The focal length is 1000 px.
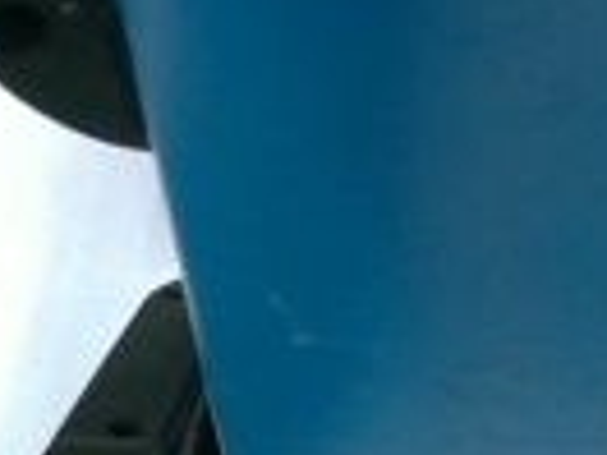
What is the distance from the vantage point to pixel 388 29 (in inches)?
1.66

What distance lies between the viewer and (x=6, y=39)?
0.221 feet

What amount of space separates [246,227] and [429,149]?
0.041ft

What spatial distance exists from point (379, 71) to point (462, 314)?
15 mm

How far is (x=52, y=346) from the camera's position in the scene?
325mm

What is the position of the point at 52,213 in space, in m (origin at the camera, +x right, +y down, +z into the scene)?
(-0.086, -0.004, 0.359)

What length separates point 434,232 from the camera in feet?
0.161

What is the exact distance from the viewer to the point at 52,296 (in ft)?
1.108

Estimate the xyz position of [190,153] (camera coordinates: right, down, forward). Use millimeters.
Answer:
(-6, -4, 53)

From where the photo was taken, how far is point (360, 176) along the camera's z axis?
48mm

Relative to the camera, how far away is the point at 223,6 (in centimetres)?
4.5

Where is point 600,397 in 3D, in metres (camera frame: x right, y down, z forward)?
(0.017, 0.010, 0.055)

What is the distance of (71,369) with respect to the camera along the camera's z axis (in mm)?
320

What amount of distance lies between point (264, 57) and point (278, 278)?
1.4 centimetres

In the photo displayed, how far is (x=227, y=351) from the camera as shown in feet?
0.205

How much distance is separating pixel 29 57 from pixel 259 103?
0.026 metres

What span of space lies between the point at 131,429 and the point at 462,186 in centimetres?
4.2
